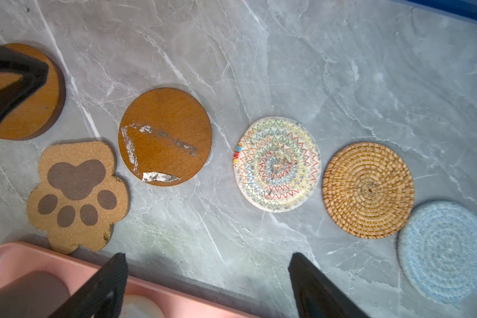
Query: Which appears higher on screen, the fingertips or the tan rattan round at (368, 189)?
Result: The tan rattan round at (368, 189)
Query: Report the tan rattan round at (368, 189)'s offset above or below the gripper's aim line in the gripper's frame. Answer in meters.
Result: Down 0.042 meters
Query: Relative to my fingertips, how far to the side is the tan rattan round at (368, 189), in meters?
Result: Right 0.190 meters
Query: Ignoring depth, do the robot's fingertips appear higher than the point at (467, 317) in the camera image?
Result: Yes
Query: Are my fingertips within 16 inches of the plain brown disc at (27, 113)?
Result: Yes
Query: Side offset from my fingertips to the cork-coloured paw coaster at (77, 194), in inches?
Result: Left 6.1 inches
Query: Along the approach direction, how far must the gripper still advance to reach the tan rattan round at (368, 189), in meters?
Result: Approximately 0.115 meters
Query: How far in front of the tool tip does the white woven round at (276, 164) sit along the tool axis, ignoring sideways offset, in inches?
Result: Approximately 5.0 inches
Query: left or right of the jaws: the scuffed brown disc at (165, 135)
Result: Left
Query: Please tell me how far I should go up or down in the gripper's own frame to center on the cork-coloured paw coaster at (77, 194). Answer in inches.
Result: Down 1.8 inches
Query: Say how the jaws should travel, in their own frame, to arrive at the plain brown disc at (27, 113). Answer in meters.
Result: Left 0.213 meters, up 0.035 meters and forward 0.154 meters
